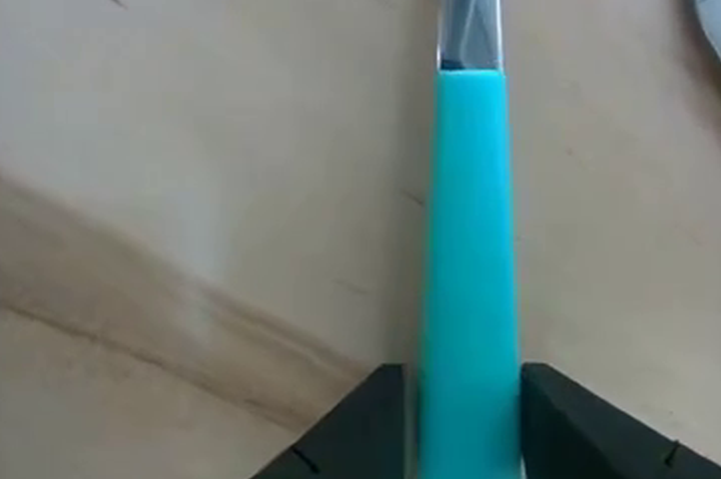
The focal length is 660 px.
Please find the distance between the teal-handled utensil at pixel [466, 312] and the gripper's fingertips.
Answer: 0.6 in
